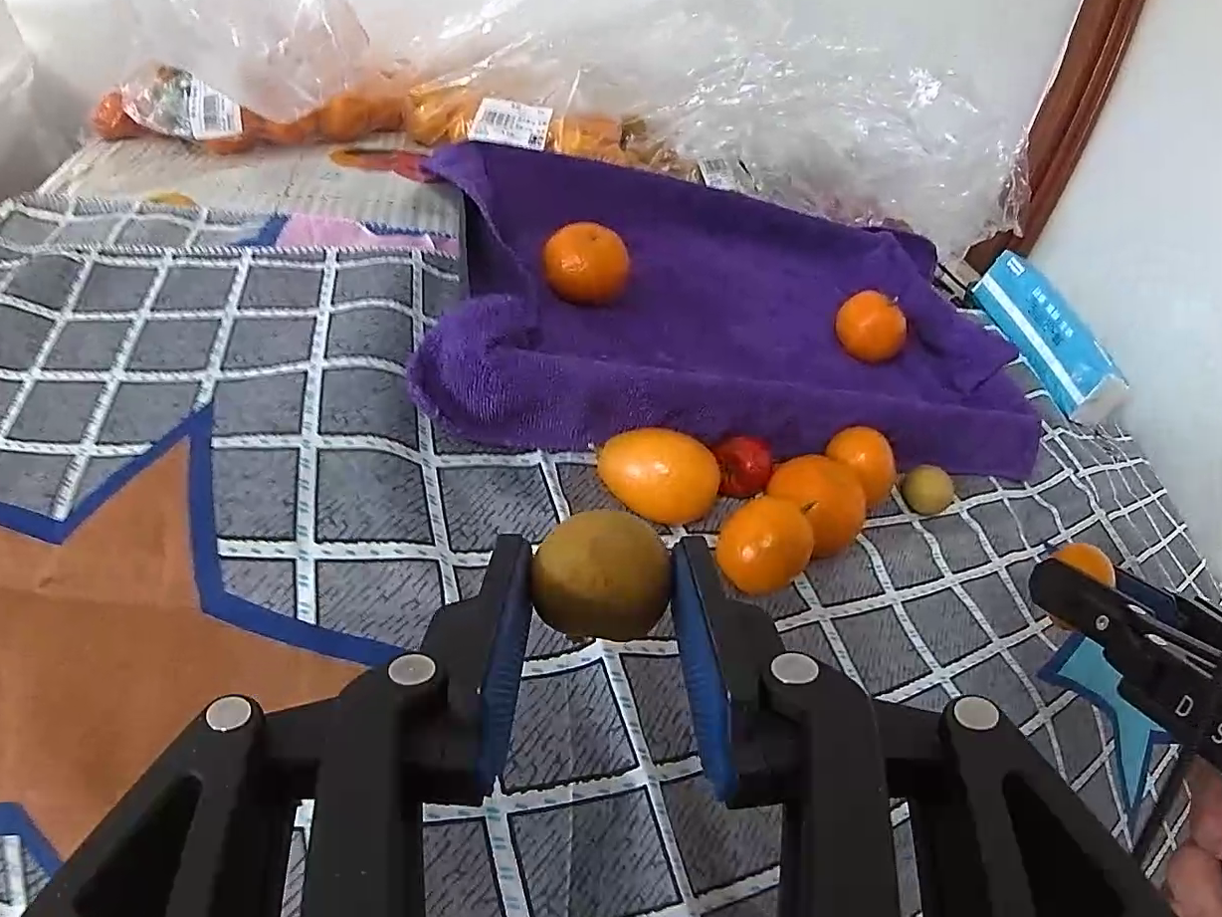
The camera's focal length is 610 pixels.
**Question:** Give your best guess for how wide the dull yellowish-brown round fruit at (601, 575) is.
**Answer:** ~0.025 m.

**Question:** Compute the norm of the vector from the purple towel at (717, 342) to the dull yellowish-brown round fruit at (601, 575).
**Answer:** ~0.214 m.

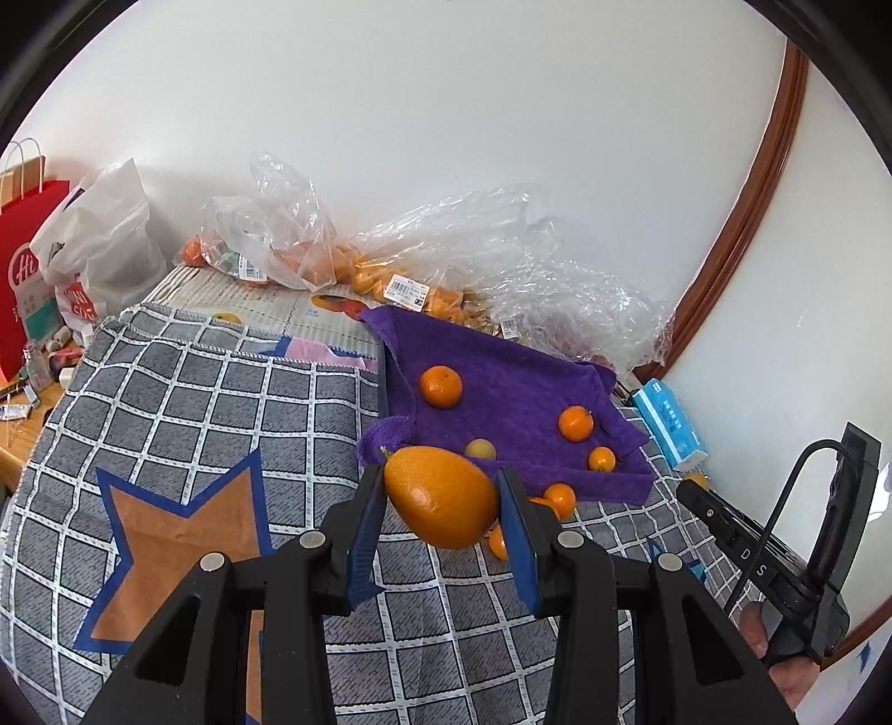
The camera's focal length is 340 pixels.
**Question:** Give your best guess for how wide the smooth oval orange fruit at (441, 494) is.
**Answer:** ~0.040 m.

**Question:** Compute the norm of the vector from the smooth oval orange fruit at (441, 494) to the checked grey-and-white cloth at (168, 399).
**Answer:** ~0.240 m.

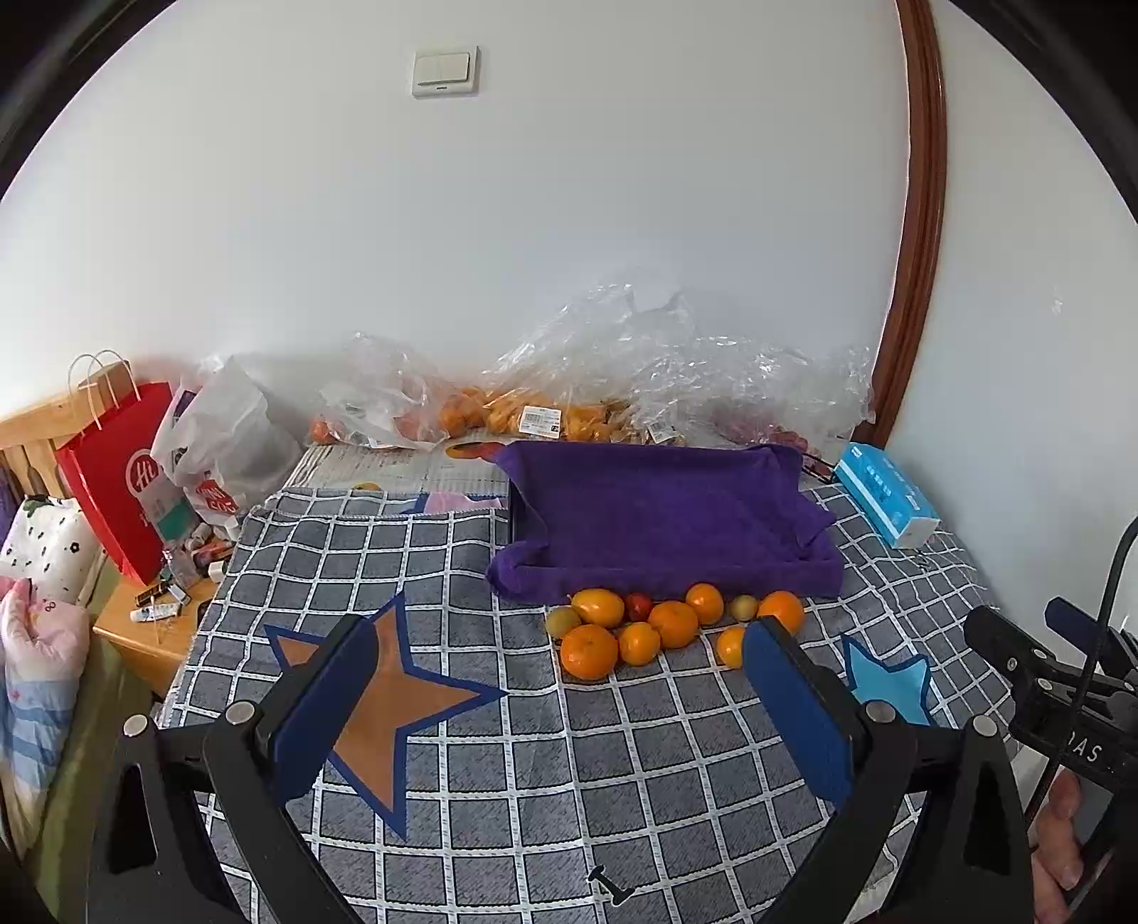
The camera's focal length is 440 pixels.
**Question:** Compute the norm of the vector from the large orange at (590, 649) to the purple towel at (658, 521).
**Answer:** ~0.195 m.

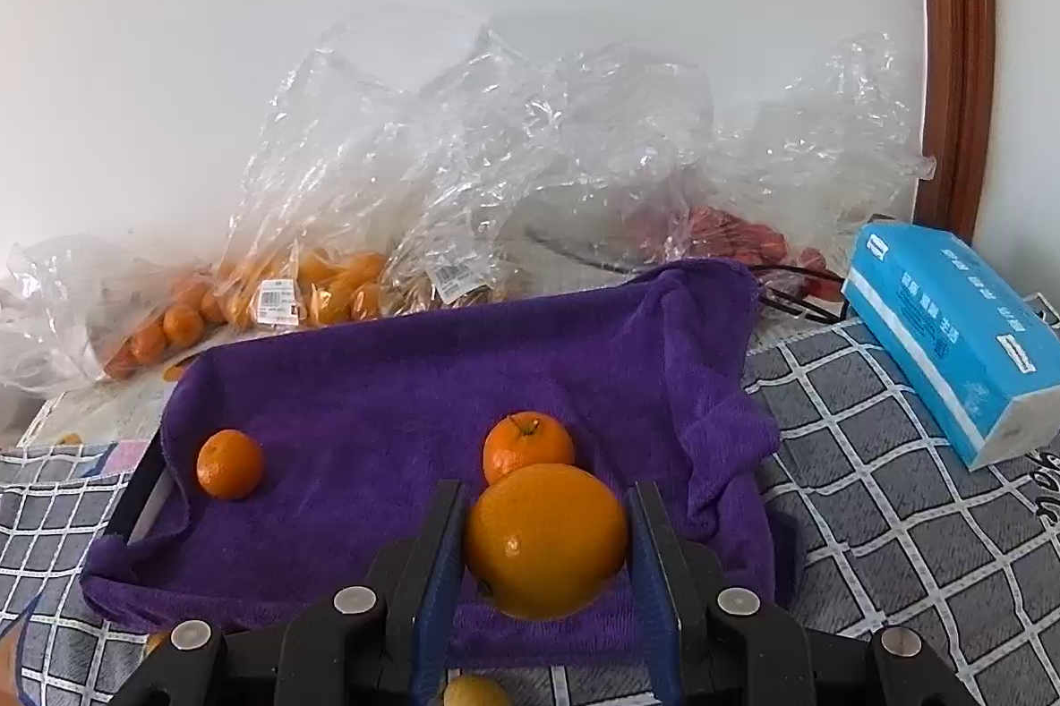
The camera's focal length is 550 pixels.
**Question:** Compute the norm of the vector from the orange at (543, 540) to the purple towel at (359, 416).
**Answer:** ~0.247 m.

